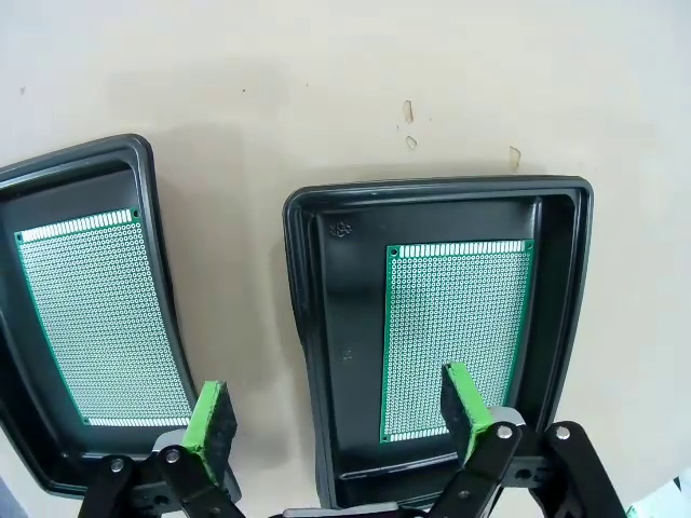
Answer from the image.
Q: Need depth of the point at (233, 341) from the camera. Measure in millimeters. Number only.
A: 178
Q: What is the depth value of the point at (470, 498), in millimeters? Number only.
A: 73
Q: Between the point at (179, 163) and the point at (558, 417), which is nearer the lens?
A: point at (179, 163)
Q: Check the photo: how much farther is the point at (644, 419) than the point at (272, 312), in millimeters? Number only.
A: 85
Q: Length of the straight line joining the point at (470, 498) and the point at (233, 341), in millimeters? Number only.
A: 133
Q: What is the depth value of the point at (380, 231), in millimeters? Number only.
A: 173
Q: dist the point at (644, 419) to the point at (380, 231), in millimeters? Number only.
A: 315
